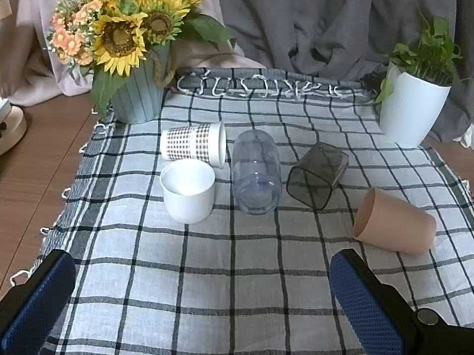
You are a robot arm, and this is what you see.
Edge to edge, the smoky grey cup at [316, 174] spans 65 millimetres.
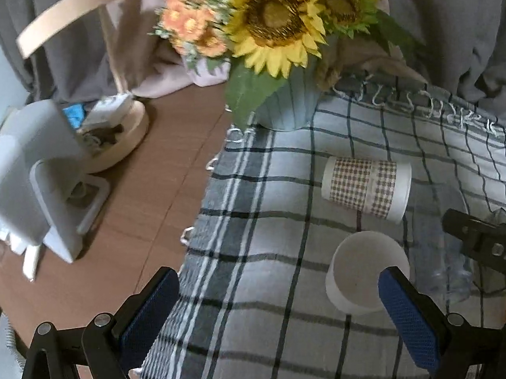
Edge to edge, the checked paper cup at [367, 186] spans 59 millimetres.
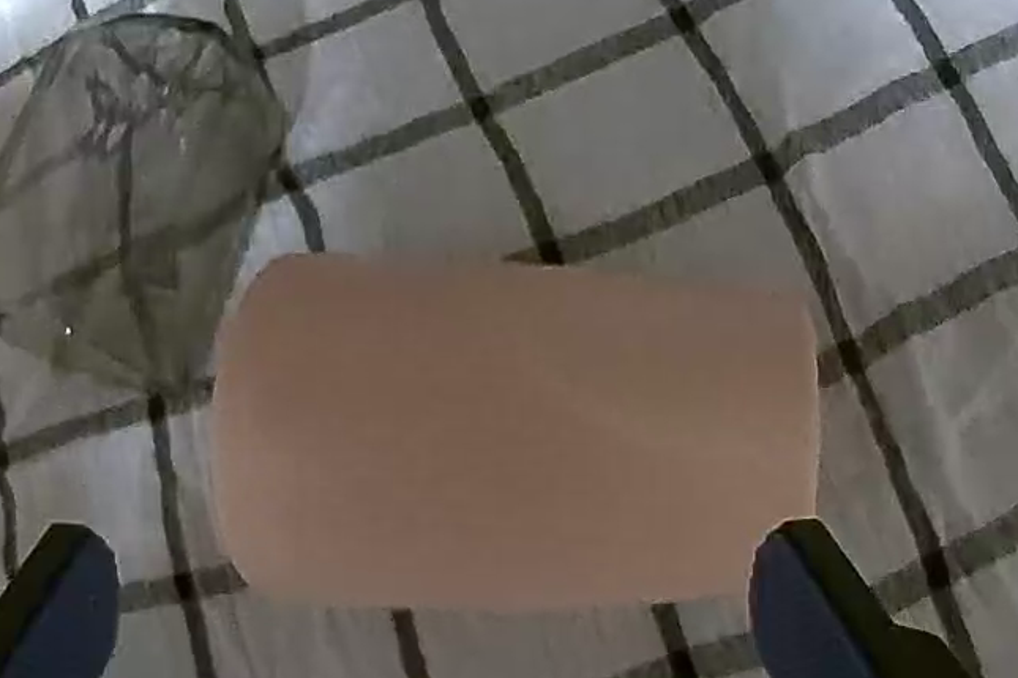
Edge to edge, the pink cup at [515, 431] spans 66 millimetres.
